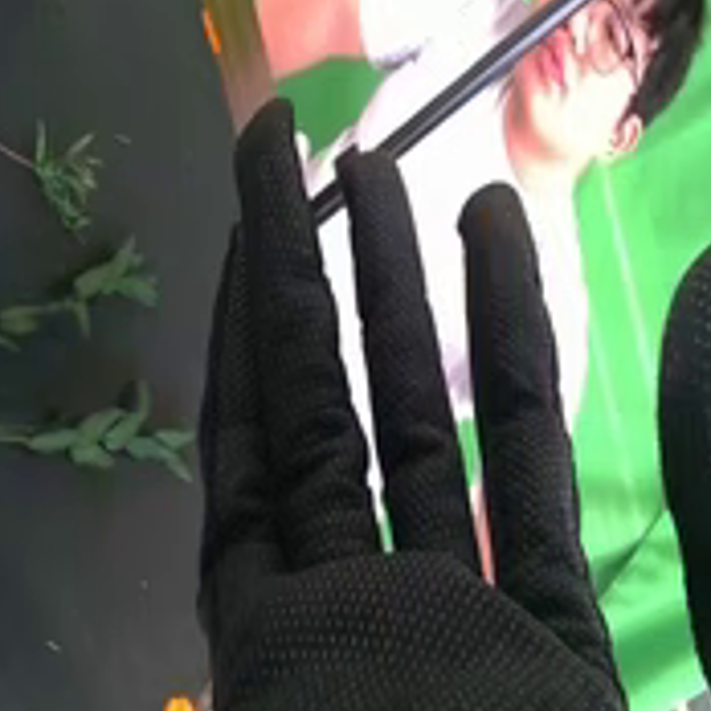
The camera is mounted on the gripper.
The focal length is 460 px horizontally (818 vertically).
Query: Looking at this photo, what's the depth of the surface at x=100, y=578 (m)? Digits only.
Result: 0.210
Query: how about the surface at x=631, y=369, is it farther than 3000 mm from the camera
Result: no
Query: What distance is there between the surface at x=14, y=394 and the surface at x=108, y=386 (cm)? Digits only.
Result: 4.4
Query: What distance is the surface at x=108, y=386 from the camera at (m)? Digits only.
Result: 0.236
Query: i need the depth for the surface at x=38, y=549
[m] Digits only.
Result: 0.190
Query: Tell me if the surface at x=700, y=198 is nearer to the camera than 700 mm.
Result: no
